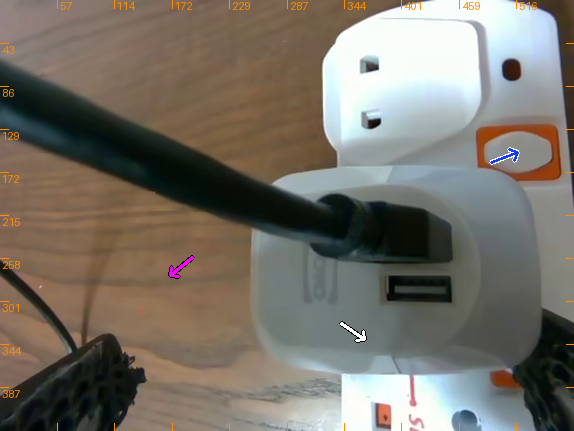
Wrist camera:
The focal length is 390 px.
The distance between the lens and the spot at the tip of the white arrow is 86mm.
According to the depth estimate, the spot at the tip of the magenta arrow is 189mm from the camera.
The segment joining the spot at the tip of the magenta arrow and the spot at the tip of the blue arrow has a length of 154mm.
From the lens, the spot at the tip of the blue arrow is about 104mm away.
